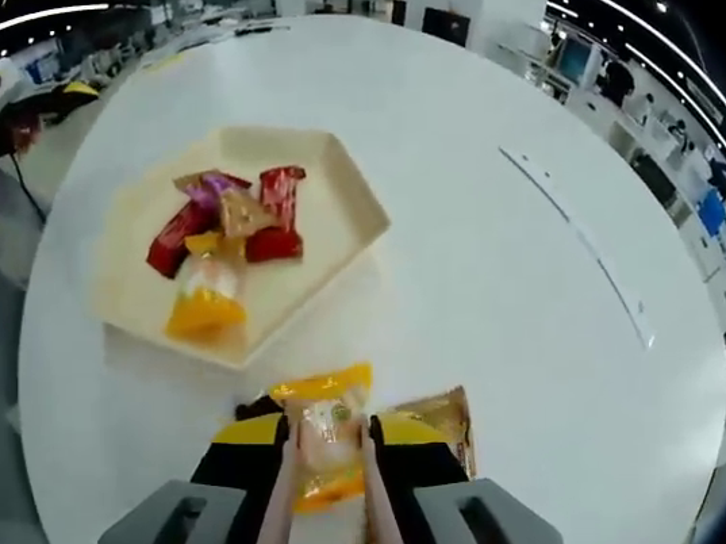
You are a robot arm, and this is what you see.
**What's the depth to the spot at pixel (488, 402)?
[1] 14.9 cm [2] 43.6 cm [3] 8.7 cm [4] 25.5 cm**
[1]

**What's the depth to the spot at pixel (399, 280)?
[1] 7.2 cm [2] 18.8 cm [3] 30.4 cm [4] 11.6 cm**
[2]

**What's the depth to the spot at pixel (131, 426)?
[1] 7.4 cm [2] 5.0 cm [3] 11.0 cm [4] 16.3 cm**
[3]

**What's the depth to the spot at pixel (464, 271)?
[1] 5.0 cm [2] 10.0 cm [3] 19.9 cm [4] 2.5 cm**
[3]

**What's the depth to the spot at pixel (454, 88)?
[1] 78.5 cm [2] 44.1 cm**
[2]

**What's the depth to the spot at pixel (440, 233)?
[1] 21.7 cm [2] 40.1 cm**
[1]

